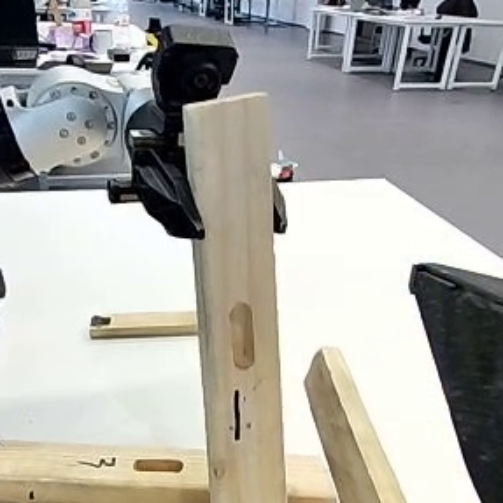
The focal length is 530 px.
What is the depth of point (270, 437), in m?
0.255
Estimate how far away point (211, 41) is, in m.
0.274
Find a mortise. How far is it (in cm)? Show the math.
Location: (239, 314)
Edge pixels: (240, 304), (244, 368)
Size in pixels = √((244 - 240)² + (368 - 304)²) = 64 px
Actual size ≈ 3.1 cm
Distance = focal length × actual size / size in pixels = 530 × 3.1 / 64 = 25.7 cm
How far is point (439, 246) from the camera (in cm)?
69.4
